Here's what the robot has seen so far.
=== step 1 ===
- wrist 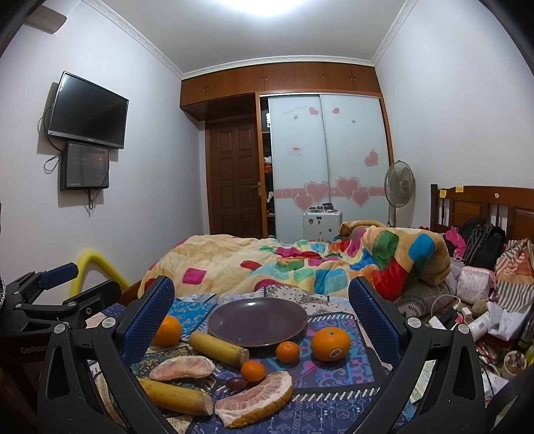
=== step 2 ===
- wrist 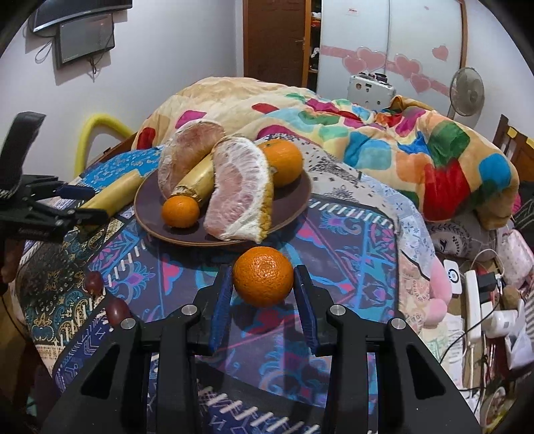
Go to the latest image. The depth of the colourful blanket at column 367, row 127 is 0.5 meters.
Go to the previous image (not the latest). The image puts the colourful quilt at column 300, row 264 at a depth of 0.8 meters.
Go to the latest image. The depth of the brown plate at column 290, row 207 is 0.2 meters.
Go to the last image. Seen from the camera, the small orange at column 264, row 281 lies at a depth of 0.1 meters.
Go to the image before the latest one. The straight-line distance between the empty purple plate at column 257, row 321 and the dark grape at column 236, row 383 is 0.2 meters.
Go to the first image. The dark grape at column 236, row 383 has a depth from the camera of 0.2 meters.
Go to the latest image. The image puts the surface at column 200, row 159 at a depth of 0.2 meters.
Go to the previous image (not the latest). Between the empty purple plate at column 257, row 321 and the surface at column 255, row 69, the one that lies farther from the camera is the surface at column 255, row 69.
